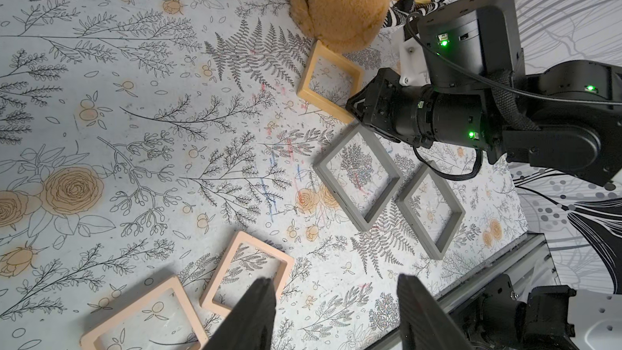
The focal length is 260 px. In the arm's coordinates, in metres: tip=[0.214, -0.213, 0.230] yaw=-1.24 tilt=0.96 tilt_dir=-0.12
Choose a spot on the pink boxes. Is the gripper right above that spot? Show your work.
Pink boxes: pixel (243, 239)
Going straight down, the gripper lands at: (222, 259)
Offset right in the picture ≈ 0.018 m
Offset up in the picture ≈ 0.017 m
Picture right, in the arm's axes = (cos(yaw), sin(yaw)) = (cos(-1.24), sin(-1.24)) = (0.325, -0.946)
Picture up, in the arm's axes = (-sin(yaw), cos(yaw)) = (0.946, 0.325)
Move = offset right * picture right + offset up * picture up = 0.018 * (0.325, -0.946) + 0.017 * (0.946, 0.325) = (0.022, -0.012) m
Target = tip + move = (0.214, -0.213) + (0.022, -0.012) = (0.236, -0.225) m
Length of the move = sqrt(0.022^2 + (-0.012)^2) = 0.025 m
Lined up (within 0.02 m)? 0.025 >= 0.02, so no
